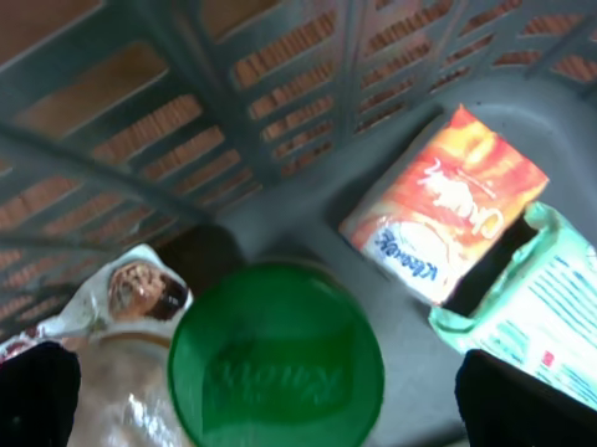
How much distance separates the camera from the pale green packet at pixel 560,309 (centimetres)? Looks like 16.1 centimetres.
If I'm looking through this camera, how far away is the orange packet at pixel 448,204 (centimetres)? It's roughly 16.8 centimetres from the lens.
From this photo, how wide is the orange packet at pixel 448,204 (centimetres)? I'd estimate 7.2 centimetres.
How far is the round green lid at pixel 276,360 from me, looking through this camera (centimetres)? Depth: 12.0 centimetres.
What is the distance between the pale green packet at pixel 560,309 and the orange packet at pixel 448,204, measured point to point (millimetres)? Estimated: 60 millimetres.
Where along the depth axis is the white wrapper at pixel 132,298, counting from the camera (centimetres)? Close to 18.9 centimetres.
